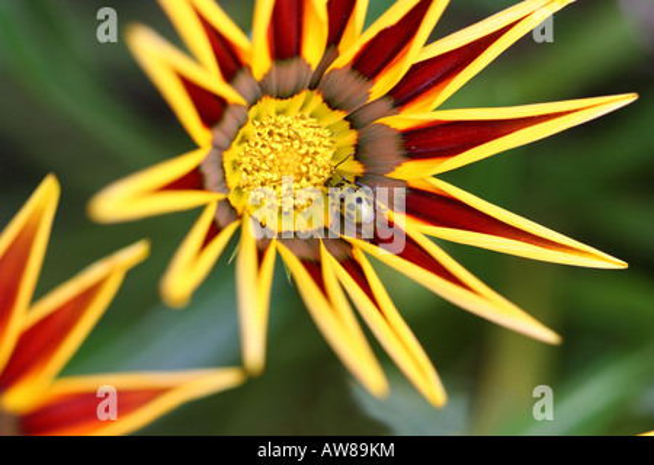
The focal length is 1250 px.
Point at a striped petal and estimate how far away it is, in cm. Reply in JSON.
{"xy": [467, 135], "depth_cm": 14.4}
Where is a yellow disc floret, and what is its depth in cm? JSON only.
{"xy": [288, 160], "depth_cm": 15.1}
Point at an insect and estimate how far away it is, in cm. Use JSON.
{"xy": [352, 199], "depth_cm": 15.2}
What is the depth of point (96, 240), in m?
0.175
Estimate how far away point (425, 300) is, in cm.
17.5
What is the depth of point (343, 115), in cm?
15.3
